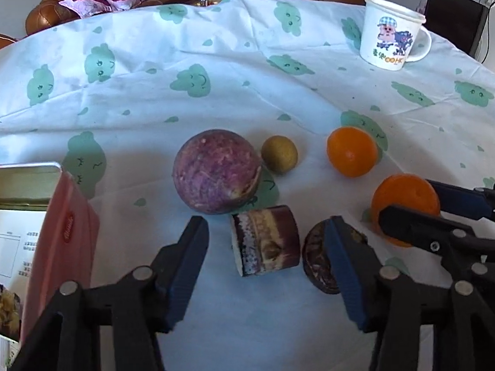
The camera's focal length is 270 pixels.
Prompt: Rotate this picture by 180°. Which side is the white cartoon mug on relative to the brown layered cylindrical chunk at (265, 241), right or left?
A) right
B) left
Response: B)

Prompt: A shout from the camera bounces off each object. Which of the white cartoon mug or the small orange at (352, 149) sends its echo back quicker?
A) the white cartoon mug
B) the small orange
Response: B)

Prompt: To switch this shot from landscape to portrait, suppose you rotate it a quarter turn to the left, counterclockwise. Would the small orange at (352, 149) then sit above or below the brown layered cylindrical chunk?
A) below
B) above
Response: B)

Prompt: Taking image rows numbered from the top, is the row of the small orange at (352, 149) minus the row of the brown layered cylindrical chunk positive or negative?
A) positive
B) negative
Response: B)

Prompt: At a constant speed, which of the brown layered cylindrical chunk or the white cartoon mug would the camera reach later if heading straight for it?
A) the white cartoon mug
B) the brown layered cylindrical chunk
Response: A)

